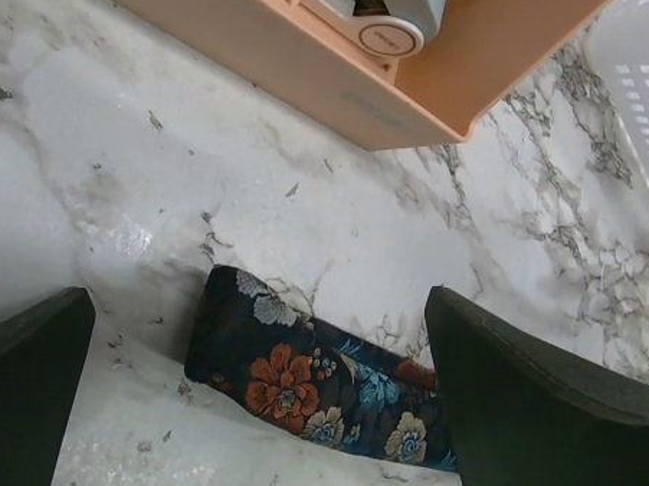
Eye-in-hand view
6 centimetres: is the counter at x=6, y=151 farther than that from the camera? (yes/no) yes
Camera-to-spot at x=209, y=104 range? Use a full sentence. The camera is separated from the spot at x=209, y=104 by 17.3 centimetres.
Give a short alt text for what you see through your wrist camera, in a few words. Flowered fabric and peach container on marbled surface
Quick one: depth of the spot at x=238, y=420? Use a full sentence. The depth at the spot at x=238, y=420 is 18.7 centimetres.
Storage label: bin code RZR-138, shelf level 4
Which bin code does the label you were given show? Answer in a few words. Bin code RZR-138
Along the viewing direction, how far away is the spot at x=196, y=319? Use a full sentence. The range from the camera to the spot at x=196, y=319 is 15.8 centimetres.
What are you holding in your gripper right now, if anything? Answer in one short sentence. The gripper doesn't appear to be holding anything.
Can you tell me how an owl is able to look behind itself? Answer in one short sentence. An owl can turn its head very far around thanks to its flexible neck.
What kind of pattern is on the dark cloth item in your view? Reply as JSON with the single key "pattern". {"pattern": "floral"}
